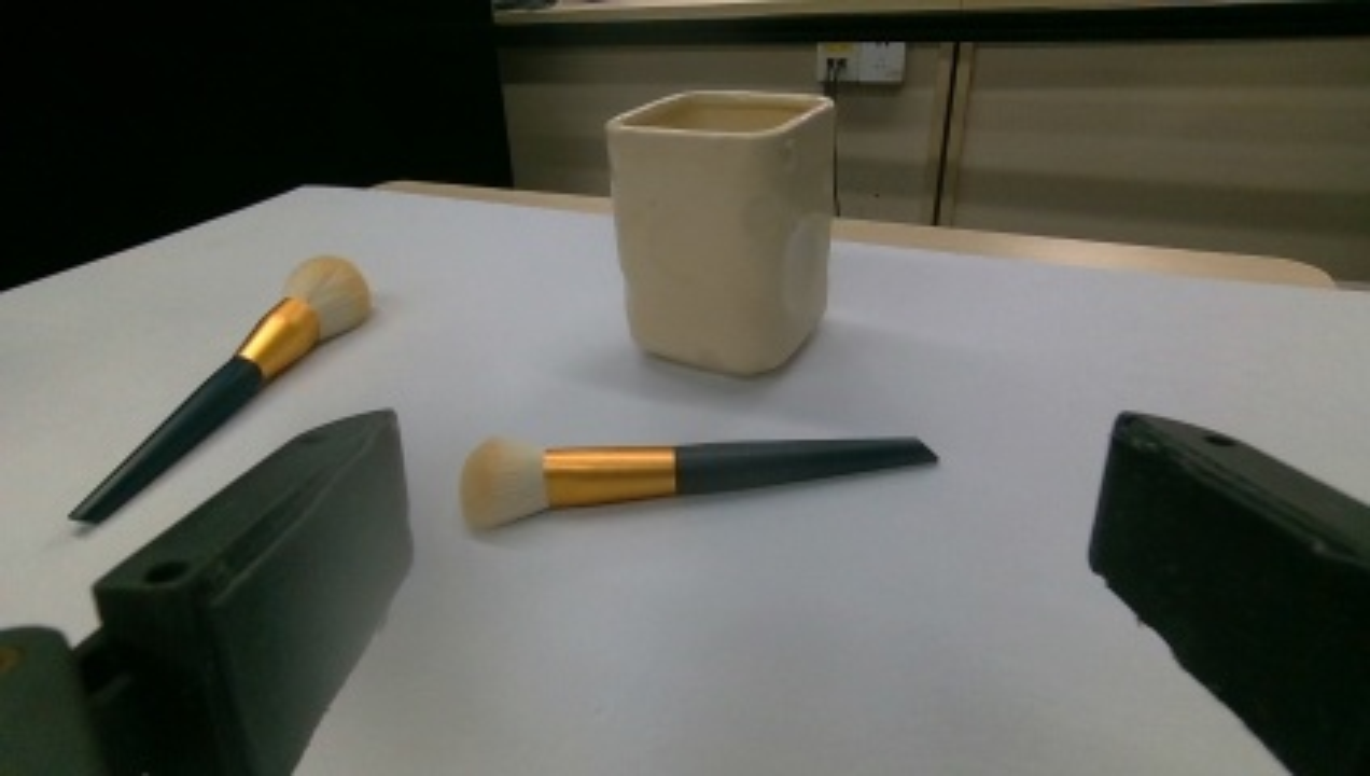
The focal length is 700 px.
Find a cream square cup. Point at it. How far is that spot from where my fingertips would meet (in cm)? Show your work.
Where the fingertips would meet: pixel (739, 427), depth ≈ 11.2 cm
Cream square cup: pixel (722, 153), depth ≈ 26.3 cm
Forward = object depth - fingertip depth = 26.3 - 11.2 = 15.1 cm
Right of the fingertips ≈ 0.6 cm
Down from the fingertips ≈ -9.4 cm
Straight-line distance = √(forward² + right² + down²) = √(15.1² + 0.6² + (-9.4)²) = 17.8 cm
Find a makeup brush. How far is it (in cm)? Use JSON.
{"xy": [321, 312], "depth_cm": 36.9}
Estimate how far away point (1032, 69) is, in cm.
128.3
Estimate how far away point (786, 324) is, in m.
0.308
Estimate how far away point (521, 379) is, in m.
0.332
